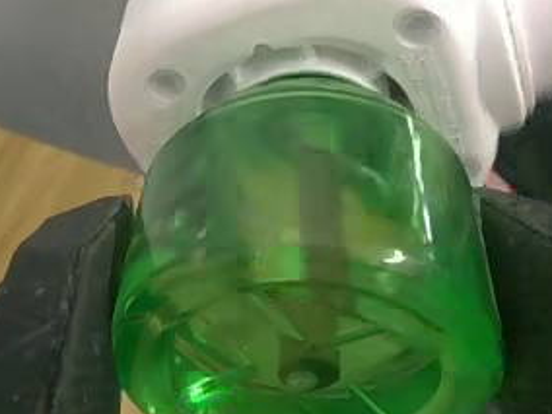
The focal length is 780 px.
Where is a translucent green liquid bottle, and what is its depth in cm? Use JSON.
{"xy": [304, 323], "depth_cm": 8.0}
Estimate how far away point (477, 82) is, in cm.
10.5
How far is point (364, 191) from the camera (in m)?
0.081
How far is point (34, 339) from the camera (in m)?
0.067
